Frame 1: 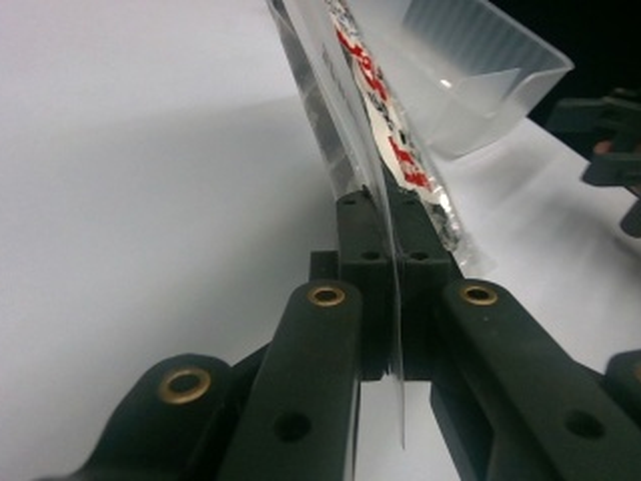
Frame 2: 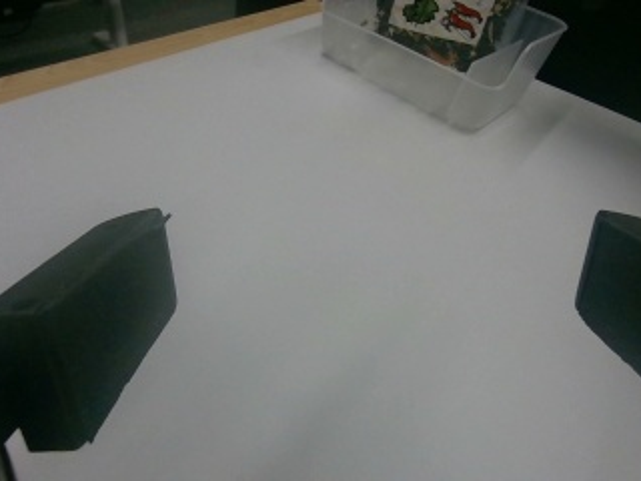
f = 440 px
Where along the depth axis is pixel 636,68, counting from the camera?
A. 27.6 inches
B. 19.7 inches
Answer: B. 19.7 inches
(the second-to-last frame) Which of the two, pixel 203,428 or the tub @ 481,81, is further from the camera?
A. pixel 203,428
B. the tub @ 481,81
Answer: B. the tub @ 481,81
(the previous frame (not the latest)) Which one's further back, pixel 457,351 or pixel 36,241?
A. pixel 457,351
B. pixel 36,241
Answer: B. pixel 36,241
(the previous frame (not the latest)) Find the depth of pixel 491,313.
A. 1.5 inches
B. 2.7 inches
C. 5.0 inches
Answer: B. 2.7 inches
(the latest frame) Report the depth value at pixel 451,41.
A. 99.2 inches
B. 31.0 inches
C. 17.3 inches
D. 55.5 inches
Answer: C. 17.3 inches
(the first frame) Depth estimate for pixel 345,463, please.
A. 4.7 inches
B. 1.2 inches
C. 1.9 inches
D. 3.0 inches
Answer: C. 1.9 inches
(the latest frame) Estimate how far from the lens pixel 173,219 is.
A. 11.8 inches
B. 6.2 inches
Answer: A. 11.8 inches
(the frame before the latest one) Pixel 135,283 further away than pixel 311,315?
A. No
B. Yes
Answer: B. Yes
